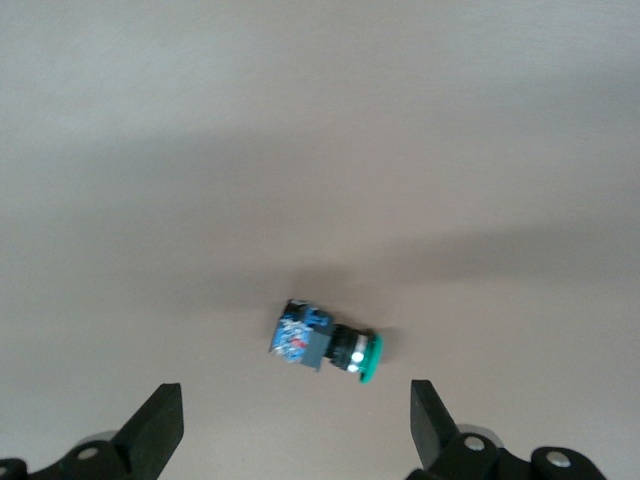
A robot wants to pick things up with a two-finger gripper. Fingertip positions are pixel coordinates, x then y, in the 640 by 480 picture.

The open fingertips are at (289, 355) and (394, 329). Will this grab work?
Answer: Yes

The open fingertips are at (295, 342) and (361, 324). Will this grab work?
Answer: No

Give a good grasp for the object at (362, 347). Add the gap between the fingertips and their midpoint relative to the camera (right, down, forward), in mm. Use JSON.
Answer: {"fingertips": [[309, 370], [395, 309]], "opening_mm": 89, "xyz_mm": [21, 75, 298]}

